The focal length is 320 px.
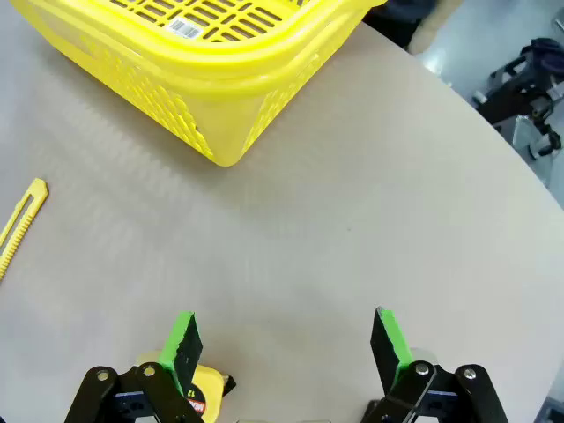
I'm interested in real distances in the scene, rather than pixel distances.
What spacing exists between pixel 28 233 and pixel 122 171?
0.367ft

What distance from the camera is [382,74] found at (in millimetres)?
304

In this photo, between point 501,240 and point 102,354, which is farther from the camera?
point 501,240

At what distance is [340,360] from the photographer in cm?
24.7

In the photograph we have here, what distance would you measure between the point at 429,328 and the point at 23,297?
374 millimetres

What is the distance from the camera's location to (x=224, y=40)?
0.28m

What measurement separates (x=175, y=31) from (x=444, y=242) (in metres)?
0.34

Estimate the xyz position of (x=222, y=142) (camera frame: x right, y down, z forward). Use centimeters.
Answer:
(-3.6, -4.7, 18.8)

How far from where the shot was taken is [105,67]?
184 mm

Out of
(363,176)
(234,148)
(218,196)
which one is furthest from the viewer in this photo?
(363,176)

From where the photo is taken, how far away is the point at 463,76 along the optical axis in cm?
151.5

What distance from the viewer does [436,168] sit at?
0.29m

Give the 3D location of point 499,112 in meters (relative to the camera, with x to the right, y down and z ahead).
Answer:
(1.095, -0.544, 1.296)

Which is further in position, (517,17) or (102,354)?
(517,17)

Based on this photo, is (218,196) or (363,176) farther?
(363,176)

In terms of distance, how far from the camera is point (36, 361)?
0.682 ft

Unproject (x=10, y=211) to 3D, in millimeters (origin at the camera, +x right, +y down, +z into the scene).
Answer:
(-262, -9, 228)

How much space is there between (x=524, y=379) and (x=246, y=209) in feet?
1.23

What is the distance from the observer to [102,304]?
0.751ft

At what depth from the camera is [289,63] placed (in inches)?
3.12

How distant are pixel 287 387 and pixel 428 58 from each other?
1.81 meters

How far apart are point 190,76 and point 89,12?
0.143 ft

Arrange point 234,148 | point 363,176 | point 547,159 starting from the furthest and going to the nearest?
1. point 547,159
2. point 363,176
3. point 234,148
